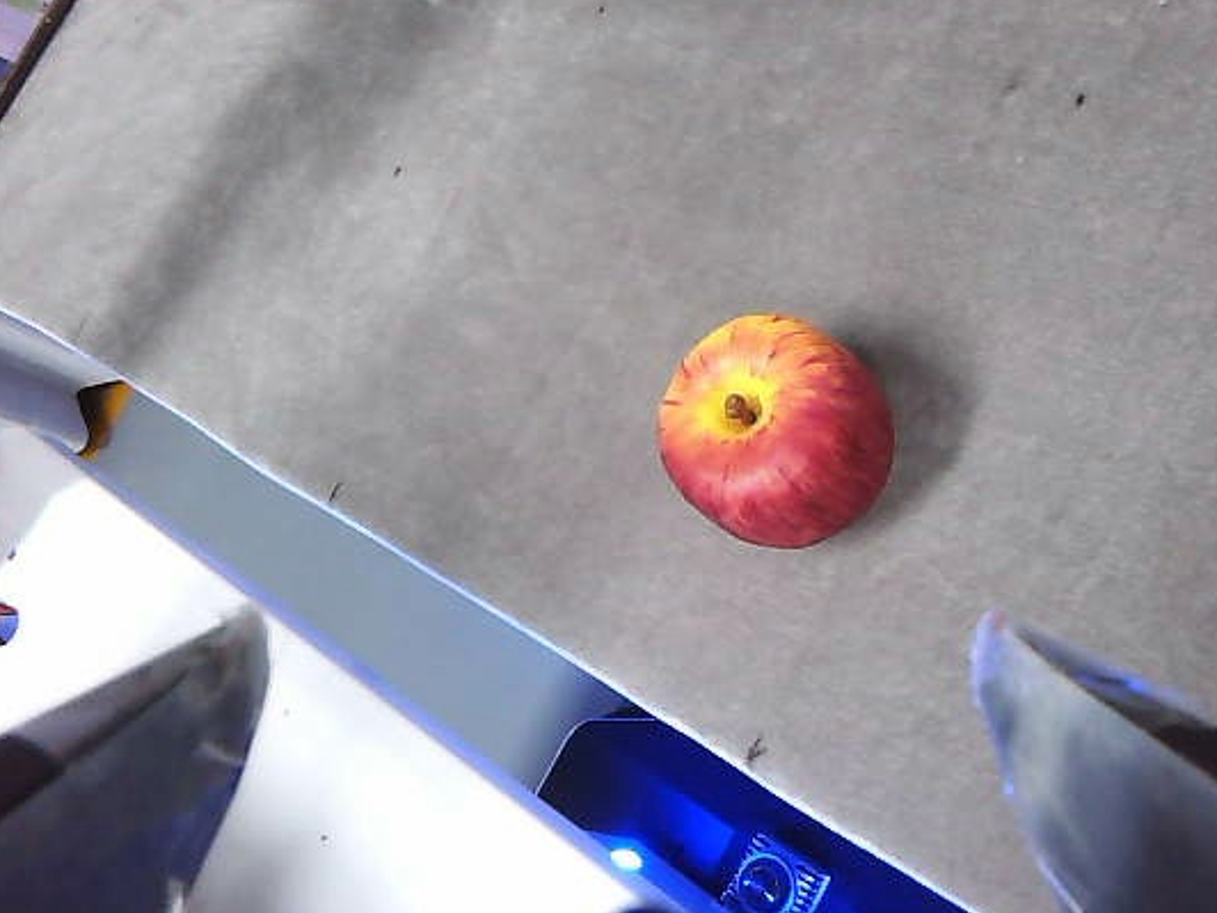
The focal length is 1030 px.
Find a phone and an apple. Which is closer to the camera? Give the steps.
Phone: at (14, 5), depth ~ 68.4 cm
Apple: at (776, 431), depth ~ 29.8 cm
Depths: 29.8 < 68.4
Closer: apple
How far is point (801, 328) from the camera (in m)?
0.310
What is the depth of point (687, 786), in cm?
95.6
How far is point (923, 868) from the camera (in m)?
0.306
